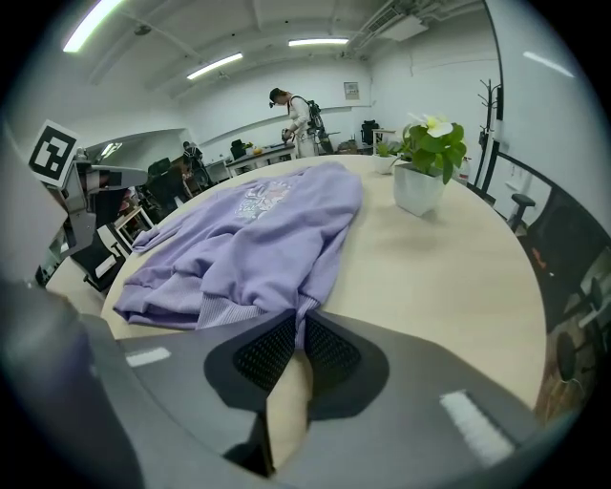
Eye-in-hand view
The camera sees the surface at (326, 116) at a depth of three hundred fifty-one centimetres.
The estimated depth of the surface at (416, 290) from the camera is eleven centimetres.
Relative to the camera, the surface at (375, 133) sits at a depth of two hundred fifty-six centimetres.
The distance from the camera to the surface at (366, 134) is three hundred fifty-four centimetres.
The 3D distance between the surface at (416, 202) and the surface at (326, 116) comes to four hundred ninety-four centimetres.
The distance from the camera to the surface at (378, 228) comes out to nineteen centimetres.
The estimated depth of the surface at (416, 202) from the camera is eighteen centimetres.
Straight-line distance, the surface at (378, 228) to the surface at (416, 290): ten centimetres.
